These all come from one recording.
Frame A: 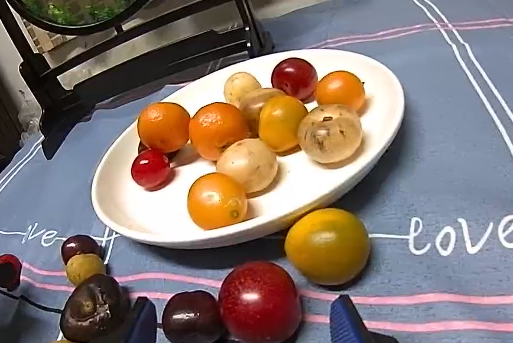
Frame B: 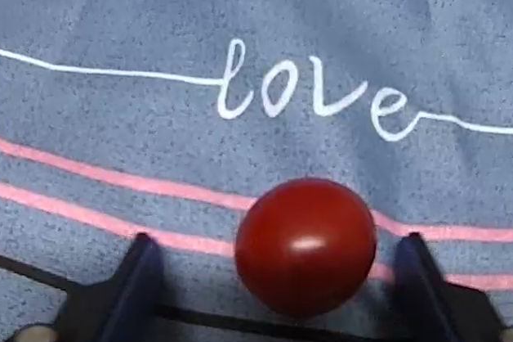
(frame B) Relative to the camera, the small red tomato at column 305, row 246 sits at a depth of 10.0 cm.
